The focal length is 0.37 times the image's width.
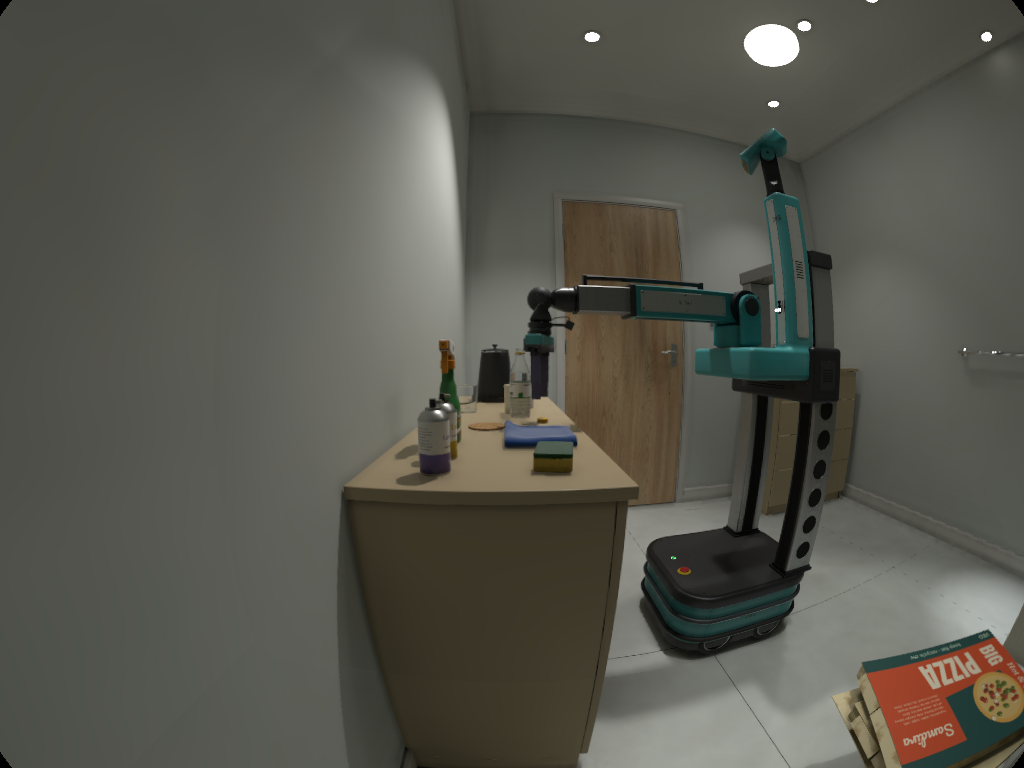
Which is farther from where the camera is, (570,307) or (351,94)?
(570,307)

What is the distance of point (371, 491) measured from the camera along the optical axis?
51.6cm

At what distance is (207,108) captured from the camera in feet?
0.60

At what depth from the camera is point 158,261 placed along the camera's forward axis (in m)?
0.18

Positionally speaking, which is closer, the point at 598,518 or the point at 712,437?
the point at 598,518

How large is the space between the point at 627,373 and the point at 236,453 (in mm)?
2246

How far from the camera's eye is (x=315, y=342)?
44.7 centimetres

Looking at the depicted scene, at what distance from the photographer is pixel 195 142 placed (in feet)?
0.60

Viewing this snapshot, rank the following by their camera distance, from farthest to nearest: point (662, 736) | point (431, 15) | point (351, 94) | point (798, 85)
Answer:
1. point (798, 85)
2. point (431, 15)
3. point (662, 736)
4. point (351, 94)

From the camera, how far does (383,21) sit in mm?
488

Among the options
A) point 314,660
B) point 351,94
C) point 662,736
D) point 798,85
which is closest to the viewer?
point 314,660

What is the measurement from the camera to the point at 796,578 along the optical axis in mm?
911

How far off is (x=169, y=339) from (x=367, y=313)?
45.1cm

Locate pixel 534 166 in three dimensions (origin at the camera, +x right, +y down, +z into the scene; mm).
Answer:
(146, -1415, 2195)

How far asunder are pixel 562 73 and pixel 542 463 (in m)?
2.27

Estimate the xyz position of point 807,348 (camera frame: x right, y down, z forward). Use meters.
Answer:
(0.871, -0.105, 0.882)

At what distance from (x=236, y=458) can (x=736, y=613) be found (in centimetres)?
133.9

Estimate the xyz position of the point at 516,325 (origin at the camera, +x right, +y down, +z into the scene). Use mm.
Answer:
(27, -352, 2268)

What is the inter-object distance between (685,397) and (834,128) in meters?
2.38

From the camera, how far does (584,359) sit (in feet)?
7.51

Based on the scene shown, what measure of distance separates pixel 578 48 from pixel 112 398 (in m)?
2.35

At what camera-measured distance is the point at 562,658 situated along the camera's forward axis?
55.4 cm

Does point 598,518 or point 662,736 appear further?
point 662,736
